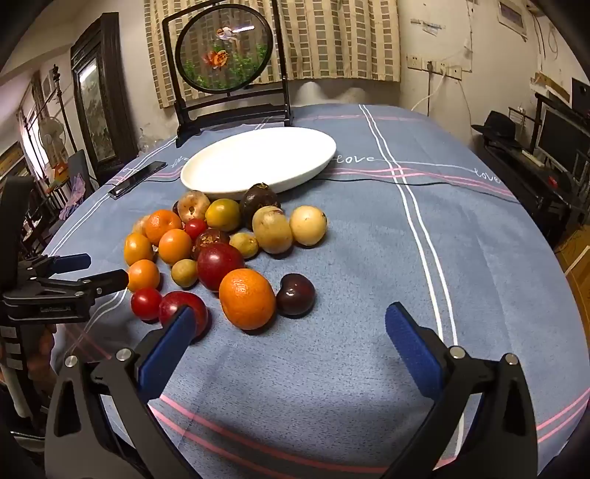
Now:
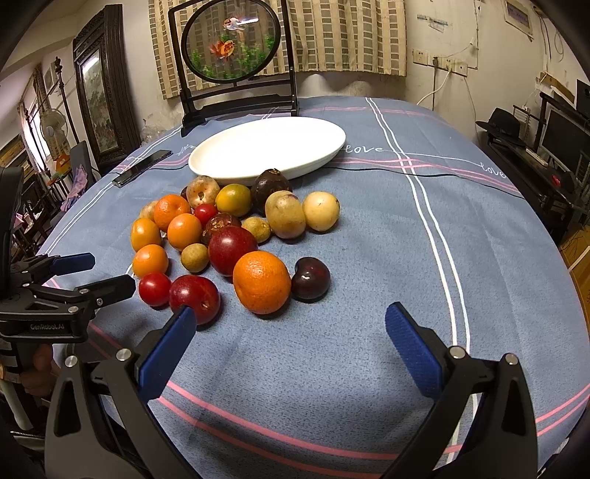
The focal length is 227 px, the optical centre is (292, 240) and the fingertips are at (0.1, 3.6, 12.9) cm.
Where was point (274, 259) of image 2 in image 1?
[257, 277]
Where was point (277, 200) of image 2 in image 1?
[263, 216]
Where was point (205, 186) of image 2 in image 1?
[195, 201]
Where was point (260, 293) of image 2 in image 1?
[244, 310]
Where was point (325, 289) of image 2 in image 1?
[310, 304]
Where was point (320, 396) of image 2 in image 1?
[302, 410]
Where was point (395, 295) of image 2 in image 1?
[380, 310]
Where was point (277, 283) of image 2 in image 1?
[260, 300]
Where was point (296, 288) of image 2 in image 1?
[281, 304]
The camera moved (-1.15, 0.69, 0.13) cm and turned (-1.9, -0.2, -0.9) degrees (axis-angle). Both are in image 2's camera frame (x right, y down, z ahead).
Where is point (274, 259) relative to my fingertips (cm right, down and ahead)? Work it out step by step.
Match in image 1: (257, 277)
Lens distortion: small
With the camera's turn undone = (257, 277) rotated by (1.9, 0.2, 0.9) degrees = (257, 269)
Parallax in x = 257 - 274 = -17 px
Pixels from centre = 257 - 292 = -35 px
Depth = (focal length * move right - pixels from centre * move ahead) / parallax = (227 * (-1.15) - (-35) * 0.13) / (-17) = (-261.05 - (-4.55)) / (-17) = -256.5 / (-17) = 15.1 cm
Right of the camera = (x - centre x) * depth / focal length = (274 - 292) * 15.1 / 227 = -1.2 cm
Down from the camera = (y - centre y) * depth / focal length = (259 - 240) * 15.1 / 227 = 1.3 cm
From the fingertips = (right, down, depth) - fingertips = (-1.2, 1.3, 15.1) - (0.1, 3.6, 12.9) = (-1.3, -2.3, 2.2) cm
Between the fingers? no
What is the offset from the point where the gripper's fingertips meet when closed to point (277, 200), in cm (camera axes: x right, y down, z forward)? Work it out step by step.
Match in image 1: (263, 216)
Lens distortion: small
With the camera's turn undone = (263, 216) rotated by (1.9, 0.2, 0.9) degrees = (264, 208)
Parallax in x = 264 - 277 = -13 px
Pixels from centre = 264 - 292 = -28 px
Depth = (focal length * move right - pixels from centre * move ahead) / parallax = (227 * (-1.15) - (-28) * 0.13) / (-13) = (-261.05 - (-3.64)) / (-13) = -257.41 / (-13) = 19.8 cm
Right of the camera = (x - centre x) * depth / focal length = (277 - 292) * 19.8 / 227 = -1.3 cm
Down from the camera = (y - centre y) * depth / focal length = (200 - 240) * 19.8 / 227 = -3.5 cm
From the fingertips = (right, down, depth) - fingertips = (-1.3, -3.5, 19.8) - (0.1, 3.6, 12.9) = (-1.4, -7.1, 6.9) cm
Between the fingers? no
